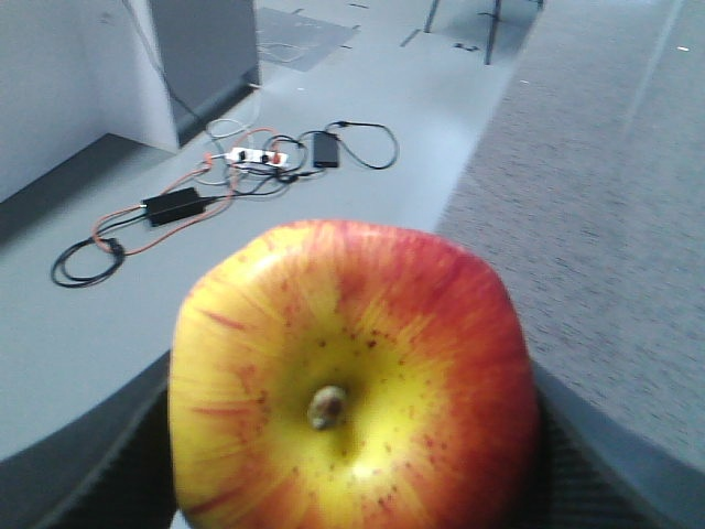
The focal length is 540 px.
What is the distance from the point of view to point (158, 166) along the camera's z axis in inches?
77.38

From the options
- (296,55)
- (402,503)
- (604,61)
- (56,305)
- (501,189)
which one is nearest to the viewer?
(402,503)

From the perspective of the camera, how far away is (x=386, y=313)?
9.3 cm

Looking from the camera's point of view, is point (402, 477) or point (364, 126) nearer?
point (402, 477)

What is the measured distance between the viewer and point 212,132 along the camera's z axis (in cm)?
215.2

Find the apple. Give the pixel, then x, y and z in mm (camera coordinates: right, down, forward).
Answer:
[353,374], at (0, 22, 94)

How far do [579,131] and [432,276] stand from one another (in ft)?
1.978

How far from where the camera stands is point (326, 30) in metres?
2.980

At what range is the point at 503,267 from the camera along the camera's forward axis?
1.485 ft

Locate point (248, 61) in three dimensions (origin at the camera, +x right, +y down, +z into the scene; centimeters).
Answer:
(-43.3, -79.1, 230.9)

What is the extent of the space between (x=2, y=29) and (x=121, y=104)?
45.2cm

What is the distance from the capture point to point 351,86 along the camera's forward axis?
8.249 feet

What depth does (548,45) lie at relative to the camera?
0.810m

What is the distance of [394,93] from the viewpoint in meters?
2.495

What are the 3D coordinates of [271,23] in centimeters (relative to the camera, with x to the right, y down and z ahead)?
(-43.5, -123.4, 300.2)

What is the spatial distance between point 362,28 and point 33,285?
2222mm

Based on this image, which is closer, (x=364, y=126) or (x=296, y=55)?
(x=364, y=126)

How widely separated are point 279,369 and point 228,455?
0.049 ft
